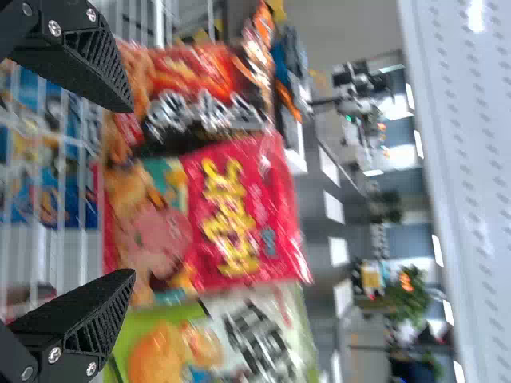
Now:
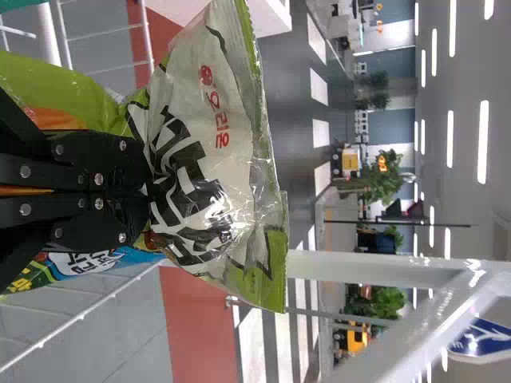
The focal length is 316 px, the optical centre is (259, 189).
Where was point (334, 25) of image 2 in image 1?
[344, 151]
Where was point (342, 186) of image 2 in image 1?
[366, 306]
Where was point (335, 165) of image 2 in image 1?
[356, 282]
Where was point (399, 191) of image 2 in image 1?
[427, 312]
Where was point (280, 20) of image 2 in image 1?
[298, 167]
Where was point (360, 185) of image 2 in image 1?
[384, 305]
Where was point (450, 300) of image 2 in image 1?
out of view
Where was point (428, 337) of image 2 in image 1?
out of view
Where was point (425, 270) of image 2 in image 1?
out of view
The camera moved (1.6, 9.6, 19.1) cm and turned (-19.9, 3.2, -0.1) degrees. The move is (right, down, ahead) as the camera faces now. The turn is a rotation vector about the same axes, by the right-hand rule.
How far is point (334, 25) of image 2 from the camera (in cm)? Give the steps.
In image 1: (344, 151)
Lens distortion: small
Corrected for the turn = (344, 151) rotated by (19.9, -3.2, 0.1) degrees = (334, 31)
Shift in y = 31 - 25 = 6 px, too small to triangulate
Depth by eye ~ 646.9 cm
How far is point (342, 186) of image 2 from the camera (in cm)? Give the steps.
In image 1: (366, 306)
Lens distortion: small
Corrected for the turn = (366, 306) rotated by (19.9, -3.2, 0.1) degrees = (341, 191)
Shift in y = 191 - 186 = 5 px, too small to triangulate
Depth by eye ~ 736.9 cm
